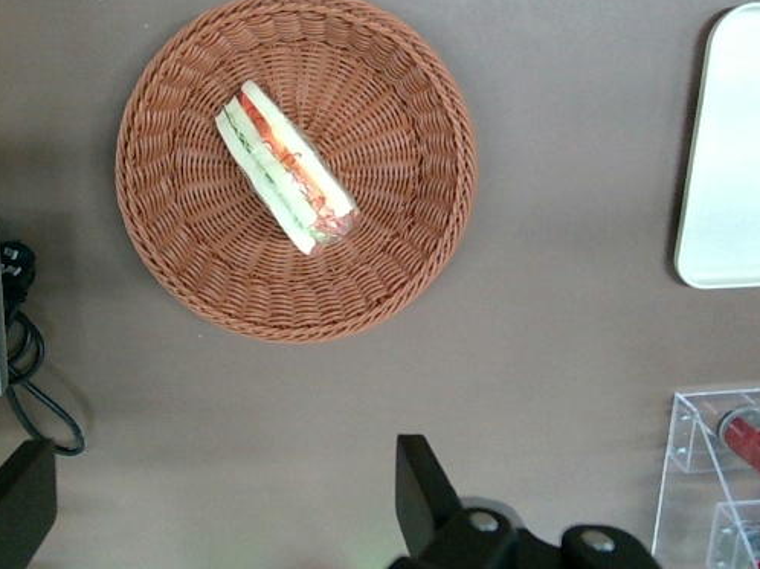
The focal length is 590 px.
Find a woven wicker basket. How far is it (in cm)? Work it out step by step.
Location: (186, 249)
Edges: (116, 165), (476, 165)
Apparent size = 476 - 116 = 360 px
True size ~ 29.1 cm
Distance from the camera = focal length * true size / apparent size = 590 * 29.1 / 360 = 47.7 cm
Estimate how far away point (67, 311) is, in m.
0.56
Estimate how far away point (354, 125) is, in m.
0.51
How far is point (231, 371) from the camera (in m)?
0.59
